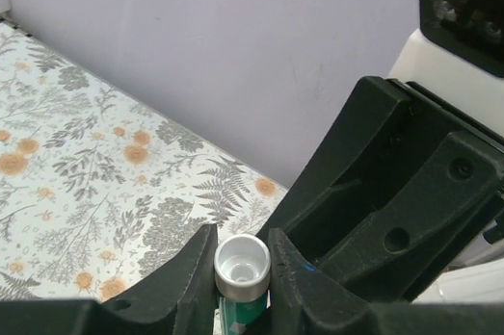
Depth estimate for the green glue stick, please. The green glue stick sits about 128 mm away.
